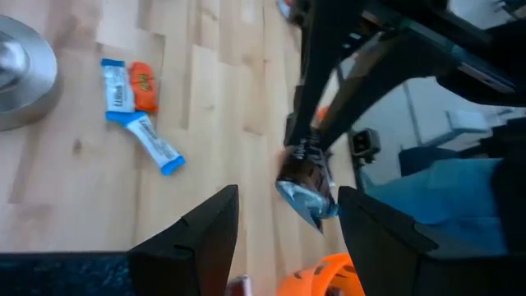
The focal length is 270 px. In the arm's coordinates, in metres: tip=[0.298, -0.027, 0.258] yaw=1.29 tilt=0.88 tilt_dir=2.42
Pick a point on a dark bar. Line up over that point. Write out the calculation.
Dark bar: pixel (306, 176)
Spot straight below the gripper: (289, 196)
Error right in the picture ≈ 0.004 m
Error up in the picture ≈ 0.007 m
Picture right, in the arm's axes = (cos(yaw), sin(yaw)) = (cos(1.29), sin(1.29)) = (0.277, 0.961)
Picture up, in the arm's axes = (-sin(yaw), cos(yaw)) = (-0.961, 0.277)
Move = error right · picture right + error up · picture up = 0.004 · (0.277, 0.961) + 0.007 · (-0.961, 0.277) = (-0.006, 0.006) m
Goal = tip + move = (0.298, -0.027) + (-0.006, 0.006) = (0.292, -0.021) m
Distance to move = √((-0.006)² + 0.006²) = 0.008 m
Lined up before moving (within 0.02 m)? 0.008 < 0.02, so yes
